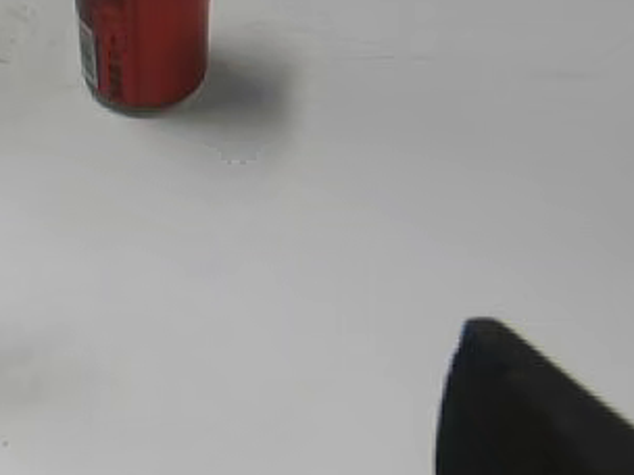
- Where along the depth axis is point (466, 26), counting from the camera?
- Approx. 47.4 cm.
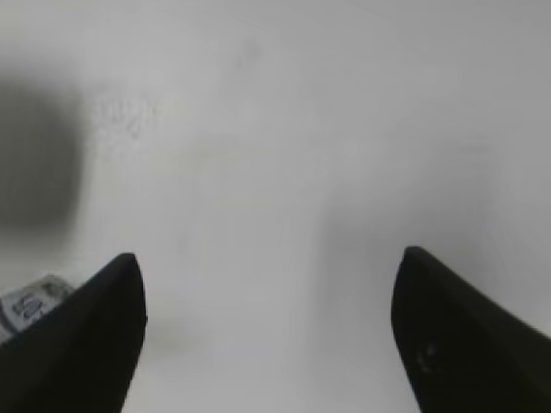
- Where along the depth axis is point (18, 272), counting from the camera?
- Approx. 37.7 cm.
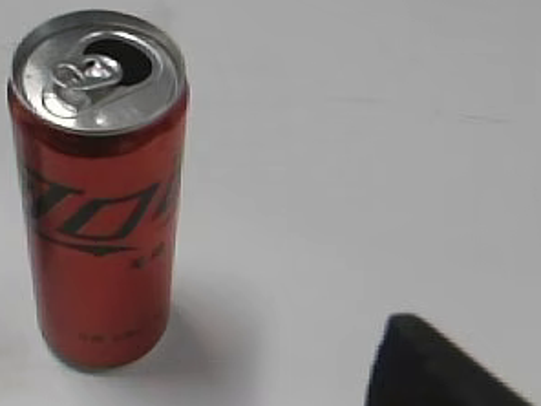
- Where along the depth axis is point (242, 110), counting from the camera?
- Approx. 44.7 cm.
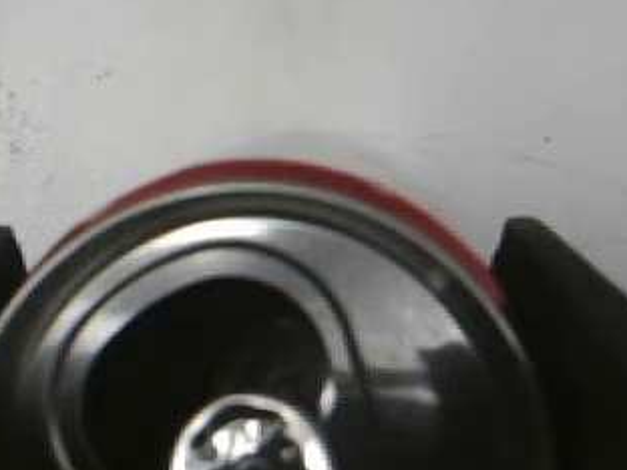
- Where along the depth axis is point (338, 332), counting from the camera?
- Approx. 8.7 cm.
